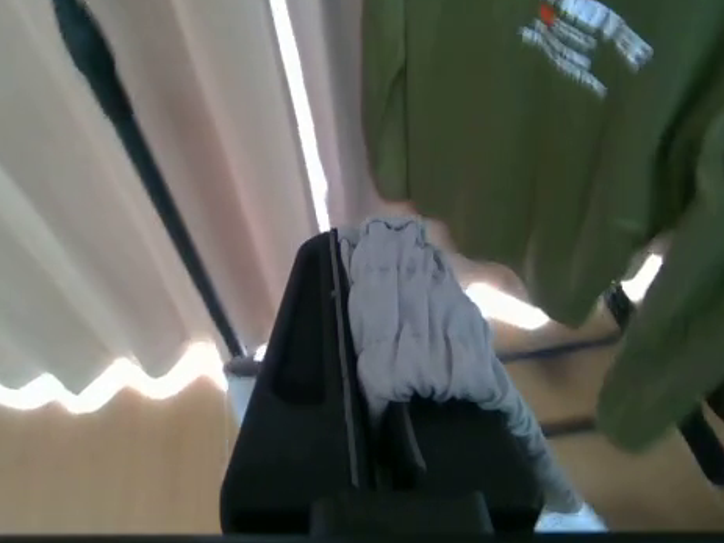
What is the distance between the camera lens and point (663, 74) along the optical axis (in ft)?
1.302

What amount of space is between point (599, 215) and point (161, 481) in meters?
0.924

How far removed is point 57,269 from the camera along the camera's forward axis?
0.802m

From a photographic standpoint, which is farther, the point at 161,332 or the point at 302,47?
the point at 161,332

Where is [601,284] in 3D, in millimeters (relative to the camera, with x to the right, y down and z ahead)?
(256, 14, 581)

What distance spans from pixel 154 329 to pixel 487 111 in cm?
74.9

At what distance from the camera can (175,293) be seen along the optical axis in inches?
37.11

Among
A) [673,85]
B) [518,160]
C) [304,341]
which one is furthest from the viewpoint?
[518,160]

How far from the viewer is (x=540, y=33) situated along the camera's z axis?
0.458 meters

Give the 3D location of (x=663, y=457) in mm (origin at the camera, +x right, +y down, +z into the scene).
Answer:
(522, 325, 943)

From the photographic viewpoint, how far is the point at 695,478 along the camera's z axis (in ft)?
3.025

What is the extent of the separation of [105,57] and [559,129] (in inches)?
15.91

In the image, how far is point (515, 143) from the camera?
550 mm

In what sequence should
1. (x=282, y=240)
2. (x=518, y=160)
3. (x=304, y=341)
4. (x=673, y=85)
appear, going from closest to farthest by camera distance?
(x=304, y=341) → (x=673, y=85) → (x=518, y=160) → (x=282, y=240)

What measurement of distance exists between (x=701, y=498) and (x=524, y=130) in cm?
75.1

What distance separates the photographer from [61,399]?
1.113m

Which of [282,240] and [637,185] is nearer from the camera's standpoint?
[637,185]

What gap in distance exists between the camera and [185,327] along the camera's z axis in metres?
1.041

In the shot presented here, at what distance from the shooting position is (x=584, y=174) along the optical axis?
0.499 meters

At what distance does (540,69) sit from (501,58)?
40 mm

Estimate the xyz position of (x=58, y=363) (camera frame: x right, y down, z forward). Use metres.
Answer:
(-0.637, 0.194, 1.017)

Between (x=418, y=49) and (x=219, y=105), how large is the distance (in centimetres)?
27.3
